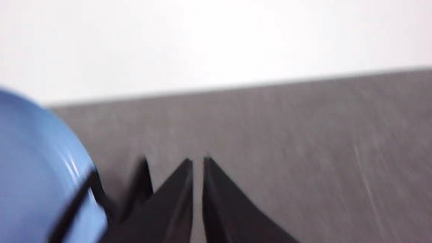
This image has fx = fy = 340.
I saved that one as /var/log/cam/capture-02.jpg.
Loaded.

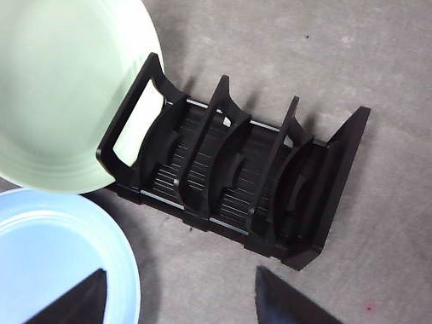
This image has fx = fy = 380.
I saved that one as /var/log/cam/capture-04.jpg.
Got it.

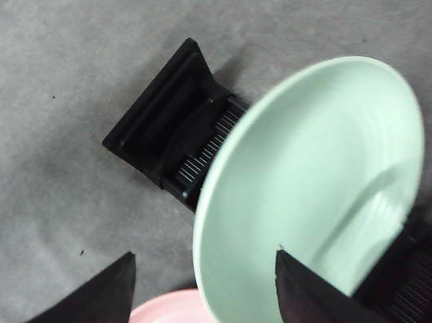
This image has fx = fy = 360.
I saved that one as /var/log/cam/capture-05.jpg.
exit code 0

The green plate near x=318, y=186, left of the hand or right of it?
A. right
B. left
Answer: A
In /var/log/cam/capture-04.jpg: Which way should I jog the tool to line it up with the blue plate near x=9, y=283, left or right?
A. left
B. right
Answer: A
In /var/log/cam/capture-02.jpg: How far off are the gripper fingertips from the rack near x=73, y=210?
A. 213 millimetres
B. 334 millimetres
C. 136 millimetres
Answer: A
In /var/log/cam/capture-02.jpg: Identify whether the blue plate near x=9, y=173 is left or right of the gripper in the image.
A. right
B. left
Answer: B
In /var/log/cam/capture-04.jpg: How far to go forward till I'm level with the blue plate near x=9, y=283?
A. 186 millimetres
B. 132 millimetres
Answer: A
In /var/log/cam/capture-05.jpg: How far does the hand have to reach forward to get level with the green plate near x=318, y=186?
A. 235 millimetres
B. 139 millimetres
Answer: B
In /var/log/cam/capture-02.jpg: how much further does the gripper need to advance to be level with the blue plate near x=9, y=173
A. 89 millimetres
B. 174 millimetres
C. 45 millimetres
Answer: B
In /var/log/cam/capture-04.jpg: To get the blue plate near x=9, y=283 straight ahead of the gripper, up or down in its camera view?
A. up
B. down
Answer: B
